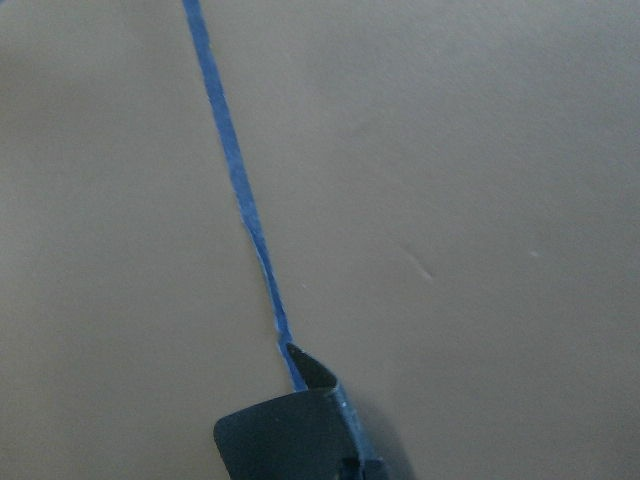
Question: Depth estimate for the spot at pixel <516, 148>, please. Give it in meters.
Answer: 0.194 meters

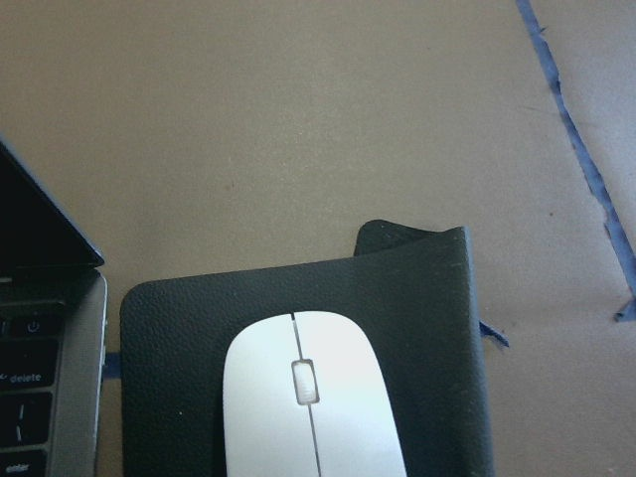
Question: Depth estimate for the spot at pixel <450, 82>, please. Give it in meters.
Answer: 0.263 meters

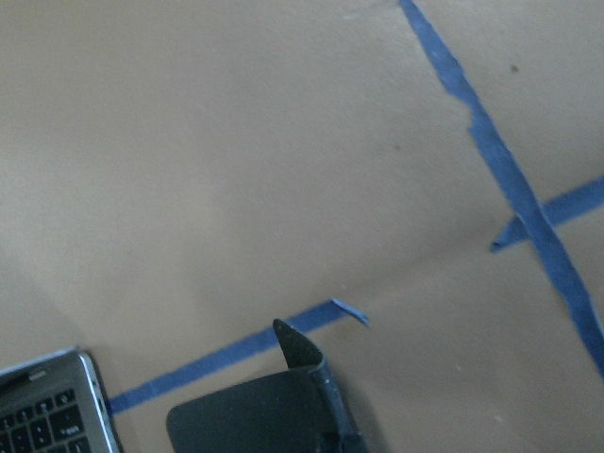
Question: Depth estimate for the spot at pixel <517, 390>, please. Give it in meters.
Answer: 0.173 meters

